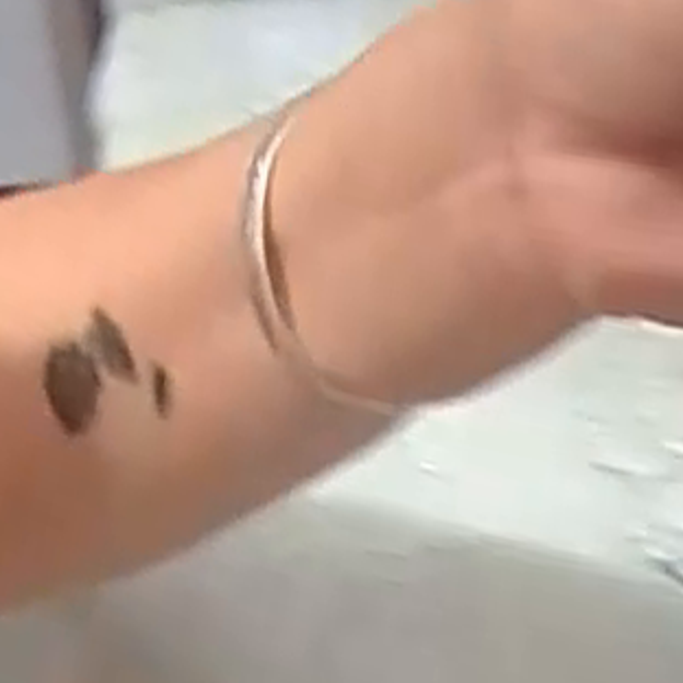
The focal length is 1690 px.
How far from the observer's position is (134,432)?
12.20 inches

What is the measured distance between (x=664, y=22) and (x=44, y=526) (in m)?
0.18

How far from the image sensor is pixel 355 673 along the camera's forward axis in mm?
419

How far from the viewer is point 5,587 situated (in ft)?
1.17

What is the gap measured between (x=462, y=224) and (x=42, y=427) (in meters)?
0.11

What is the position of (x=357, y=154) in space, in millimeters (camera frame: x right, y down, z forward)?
(3, -29, 258)

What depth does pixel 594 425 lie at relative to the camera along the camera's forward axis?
0.47 m

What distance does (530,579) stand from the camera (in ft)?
1.44

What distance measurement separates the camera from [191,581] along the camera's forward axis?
1.449 ft

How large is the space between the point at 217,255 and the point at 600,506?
19.9 centimetres

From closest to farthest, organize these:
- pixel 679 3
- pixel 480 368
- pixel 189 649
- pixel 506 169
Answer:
pixel 679 3, pixel 506 169, pixel 480 368, pixel 189 649

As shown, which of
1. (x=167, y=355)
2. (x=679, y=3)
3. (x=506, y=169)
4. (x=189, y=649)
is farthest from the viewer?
(x=189, y=649)

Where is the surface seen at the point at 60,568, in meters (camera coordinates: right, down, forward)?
(-0.057, 0.046, 0.348)

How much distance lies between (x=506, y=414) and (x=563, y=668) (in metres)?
0.08

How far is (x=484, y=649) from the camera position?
1.385 feet

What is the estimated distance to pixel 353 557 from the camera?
44.8 cm

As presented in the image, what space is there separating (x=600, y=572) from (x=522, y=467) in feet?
0.12

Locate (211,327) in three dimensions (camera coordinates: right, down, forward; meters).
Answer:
(-0.022, -0.002, 0.289)

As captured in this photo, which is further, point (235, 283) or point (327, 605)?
point (327, 605)

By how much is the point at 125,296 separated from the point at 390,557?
0.17 metres

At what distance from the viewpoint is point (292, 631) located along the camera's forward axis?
16.85 inches

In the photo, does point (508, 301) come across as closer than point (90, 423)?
Yes

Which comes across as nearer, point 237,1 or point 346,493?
point 346,493
